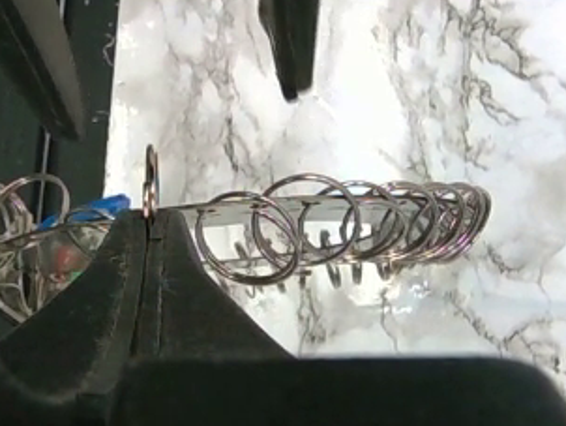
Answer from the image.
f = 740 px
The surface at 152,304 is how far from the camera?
Depth: 9.5 cm.
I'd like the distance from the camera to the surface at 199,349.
Close to 8.1 cm.
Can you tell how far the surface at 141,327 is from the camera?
Approximately 8.8 cm.
